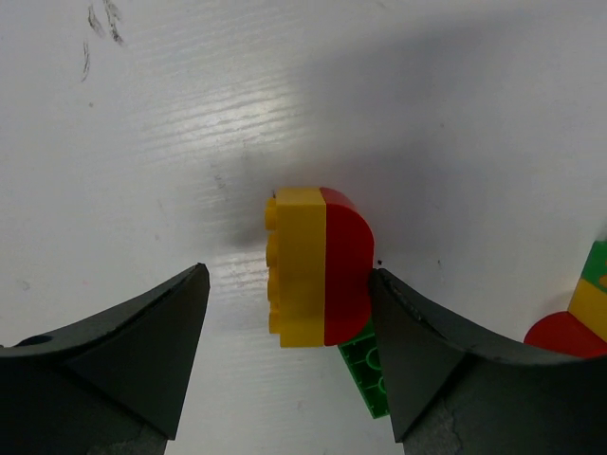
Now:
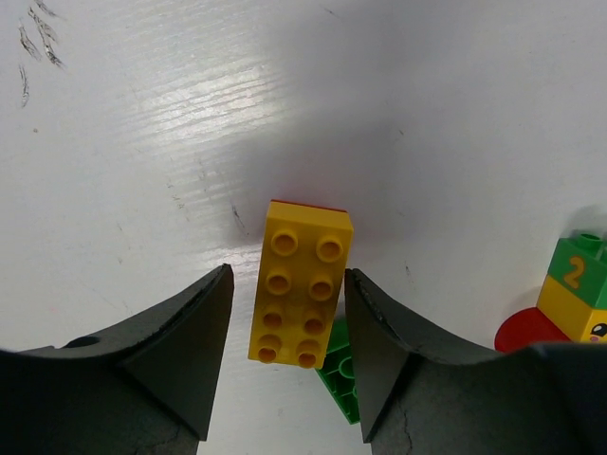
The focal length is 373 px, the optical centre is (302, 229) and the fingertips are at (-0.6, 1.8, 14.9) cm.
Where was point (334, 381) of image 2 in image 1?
[360, 372]
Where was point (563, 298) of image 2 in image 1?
[597, 301]
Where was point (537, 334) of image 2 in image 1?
[568, 336]
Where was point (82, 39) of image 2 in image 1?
[144, 20]
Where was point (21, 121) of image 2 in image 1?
[78, 95]
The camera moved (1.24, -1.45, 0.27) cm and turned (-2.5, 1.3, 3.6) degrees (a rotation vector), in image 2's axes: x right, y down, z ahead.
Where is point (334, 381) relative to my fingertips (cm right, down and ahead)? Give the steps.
Same point in image 1: (360, 372)
Lens distortion: small
Corrected for the turn = (360, 372) rotated by (2.5, -1.3, -3.6) degrees = (359, 350)
Disparity in y = 350 − 381 = -31 px
Pixels from centre = 350 − 229 = 121 px
Depth = (focal length × move down − pixels from centre × move ahead) / disparity = (373 × (-1.45) − 121 × 0.27) / (-31) = (-540.85 − 32.67) / (-31) = -573.52 / (-31) = 18.5 cm
Right of the camera = (x − centre x) × depth / focal length = (334 − 302) × 18.5 / 373 = 1.6 cm
Down from the camera = (y − centre y) × depth / focal length = (381 − 229) × 18.5 / 373 = 7.5 cm
Offset = (right, down, depth) − fingertips = (1.6, 7.5, 18.5) − (-0.6, 1.8, 14.9) = (2.2, 5.7, 3.6) cm
Between the fingers? no
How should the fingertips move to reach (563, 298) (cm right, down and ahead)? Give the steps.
Same point in image 1: (597, 301)
Lens distortion: small
Corrected for the turn = (597, 301) rotated by (2.5, -1.3, -3.6) degrees = (585, 265)
Disparity in y = 265 − 298 = -33 px
Pixels from centre = 265 − 229 = 36 px
Depth = (focal length × move down − pixels from centre × move ahead) / disparity = (373 × (-1.45) − 36 × 0.27) / (-33) = (-540.85 − 9.72) / (-33) = -550.57 / (-33) = 16.7 cm
Right of the camera ≈ 11.9 cm
Down from the camera ≈ 3.1 cm
Offset = (right, down, depth) − fingertips = (11.9, 3.1, 16.7) − (-0.6, 1.8, 14.9) = (12.5, 1.3, 1.8) cm
Between the fingers? no
